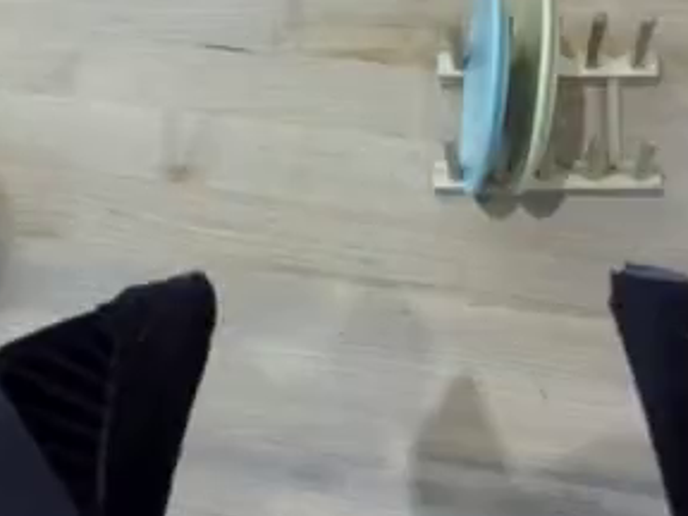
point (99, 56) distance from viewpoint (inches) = 22.2
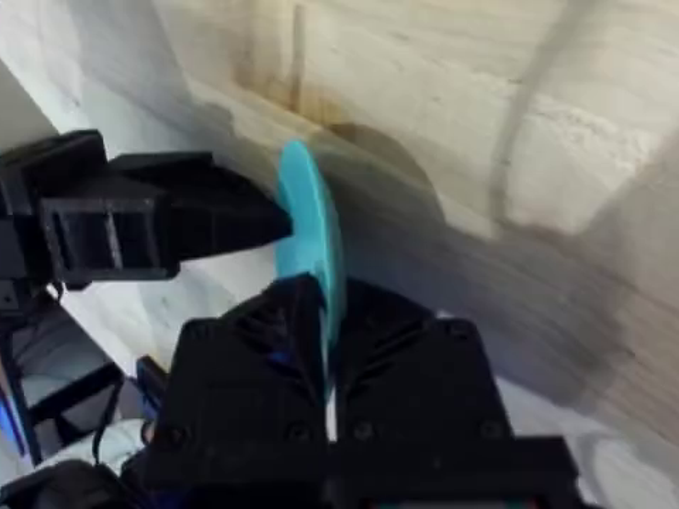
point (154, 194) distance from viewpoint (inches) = 8.2
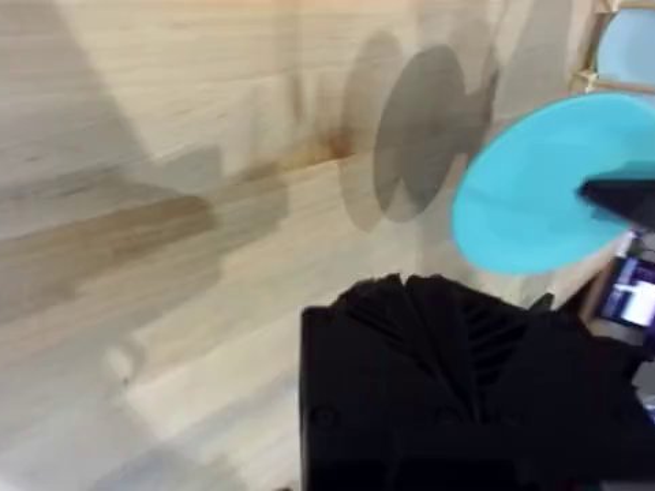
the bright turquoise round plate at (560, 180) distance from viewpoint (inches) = 10.7
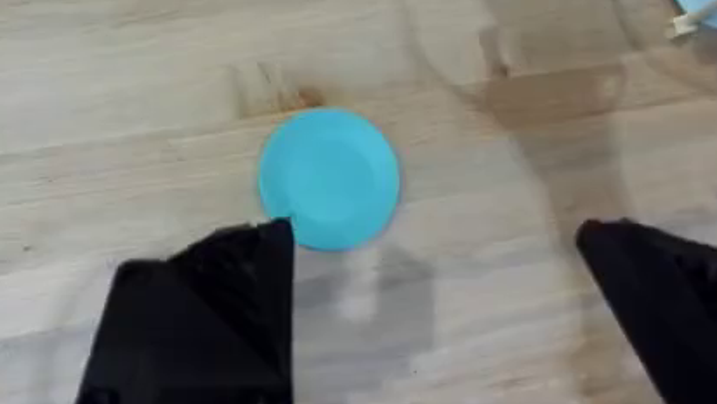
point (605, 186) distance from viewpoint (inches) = 22.4
